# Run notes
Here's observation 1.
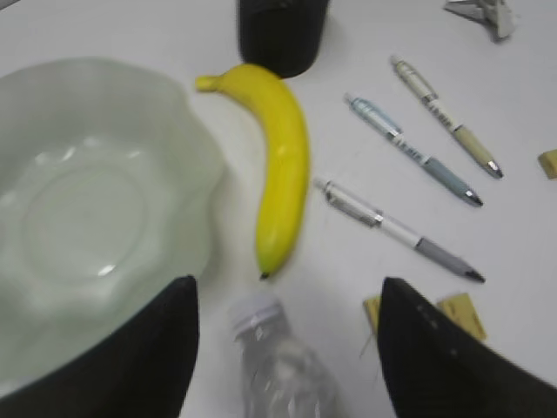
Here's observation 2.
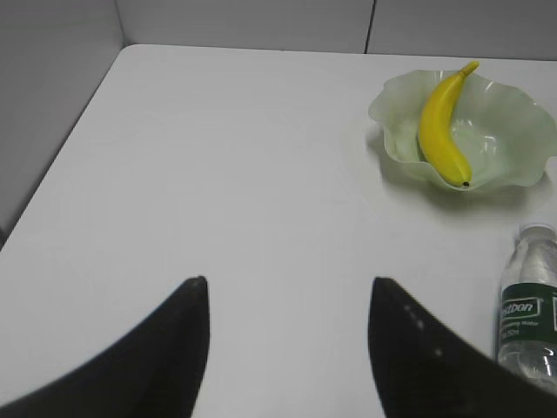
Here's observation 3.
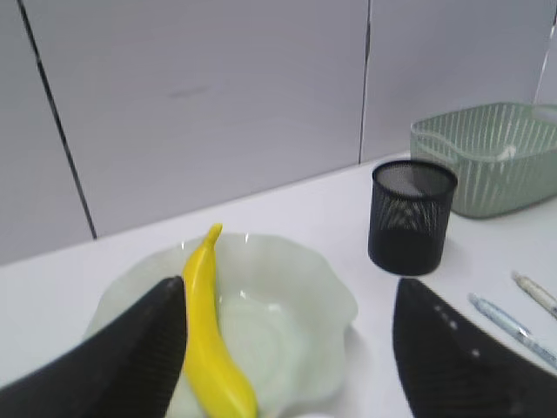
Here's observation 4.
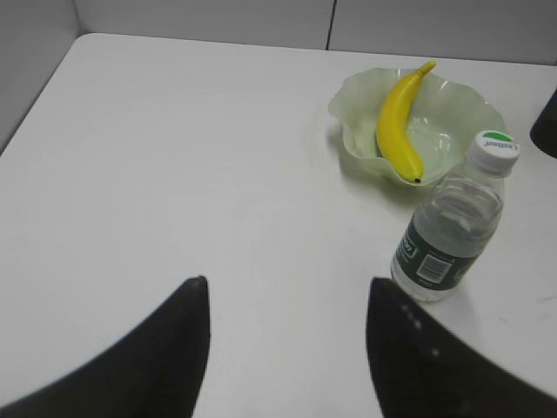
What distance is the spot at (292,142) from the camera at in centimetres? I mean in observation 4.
54.6 cm

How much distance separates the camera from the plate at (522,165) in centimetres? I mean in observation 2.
48.8 cm

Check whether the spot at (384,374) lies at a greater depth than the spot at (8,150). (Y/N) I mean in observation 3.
N

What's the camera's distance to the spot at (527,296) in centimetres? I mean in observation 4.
41.7 cm

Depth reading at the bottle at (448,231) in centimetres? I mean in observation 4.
33.3 cm

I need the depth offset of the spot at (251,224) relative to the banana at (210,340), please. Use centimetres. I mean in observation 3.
20.5 cm

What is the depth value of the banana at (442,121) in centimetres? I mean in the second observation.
51.9 cm

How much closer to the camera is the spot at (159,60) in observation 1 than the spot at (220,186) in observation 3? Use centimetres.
18.2 cm

